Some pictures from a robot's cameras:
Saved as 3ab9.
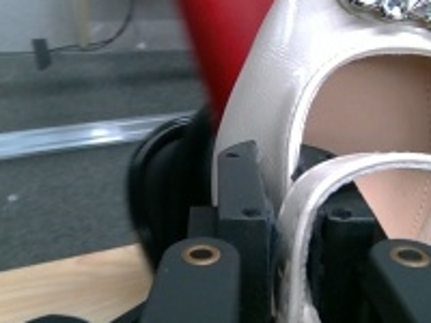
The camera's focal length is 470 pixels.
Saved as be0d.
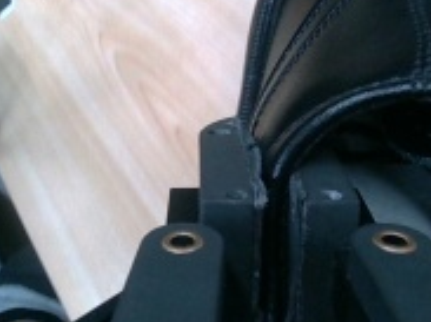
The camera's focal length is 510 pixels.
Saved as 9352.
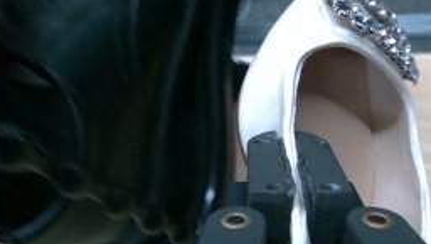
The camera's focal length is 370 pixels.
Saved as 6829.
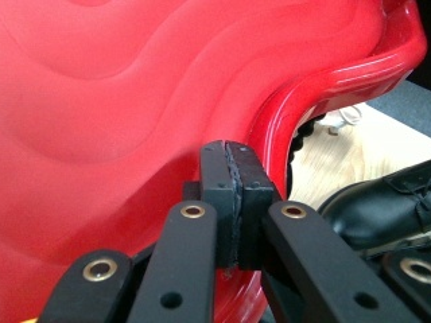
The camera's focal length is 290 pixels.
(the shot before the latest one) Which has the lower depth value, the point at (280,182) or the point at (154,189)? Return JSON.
{"answer": "point at (280,182)"}
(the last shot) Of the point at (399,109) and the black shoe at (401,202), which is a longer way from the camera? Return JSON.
{"answer": "point at (399,109)"}
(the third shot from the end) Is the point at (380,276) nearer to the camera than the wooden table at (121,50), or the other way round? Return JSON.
{"answer": "point at (380,276)"}
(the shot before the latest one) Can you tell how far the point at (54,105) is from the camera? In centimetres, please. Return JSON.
{"answer_cm": 18.0}
